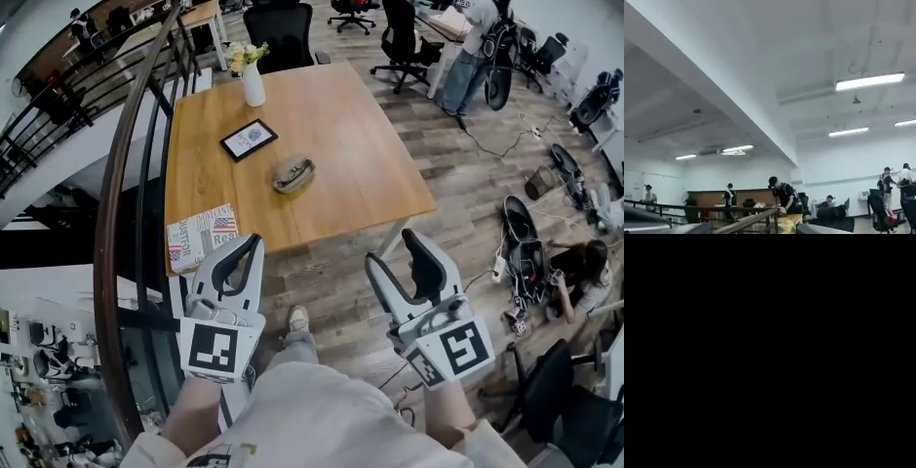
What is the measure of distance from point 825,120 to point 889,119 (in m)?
2.415

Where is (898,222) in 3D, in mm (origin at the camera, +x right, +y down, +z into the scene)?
(2423, 1813, 2100)

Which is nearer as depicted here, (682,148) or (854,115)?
(854,115)

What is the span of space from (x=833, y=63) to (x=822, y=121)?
8.074 feet

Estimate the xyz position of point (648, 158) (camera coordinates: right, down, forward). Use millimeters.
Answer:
(-4796, 1505, 5154)

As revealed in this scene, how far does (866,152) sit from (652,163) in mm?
8209

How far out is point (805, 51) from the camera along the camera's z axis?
2947 mm

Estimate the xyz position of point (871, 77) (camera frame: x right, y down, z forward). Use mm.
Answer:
(1629, -677, 2396)

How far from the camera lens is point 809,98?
3901 millimetres

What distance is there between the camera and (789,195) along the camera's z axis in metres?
3.092

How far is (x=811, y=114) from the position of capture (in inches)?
191.22

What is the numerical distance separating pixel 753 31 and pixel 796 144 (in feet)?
15.041

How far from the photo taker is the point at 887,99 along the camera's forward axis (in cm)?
423.4

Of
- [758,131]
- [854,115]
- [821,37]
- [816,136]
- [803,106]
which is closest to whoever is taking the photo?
[758,131]

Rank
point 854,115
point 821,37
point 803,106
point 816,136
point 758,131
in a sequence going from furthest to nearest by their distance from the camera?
point 816,136, point 854,115, point 803,106, point 821,37, point 758,131

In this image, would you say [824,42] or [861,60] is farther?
[861,60]

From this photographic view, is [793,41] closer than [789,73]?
Yes

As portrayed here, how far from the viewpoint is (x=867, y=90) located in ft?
12.672

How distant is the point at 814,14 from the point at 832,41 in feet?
2.140

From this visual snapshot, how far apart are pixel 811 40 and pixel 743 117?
6.368 ft

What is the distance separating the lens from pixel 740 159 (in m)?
6.259

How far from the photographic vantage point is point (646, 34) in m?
0.775

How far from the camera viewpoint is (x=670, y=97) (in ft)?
11.250
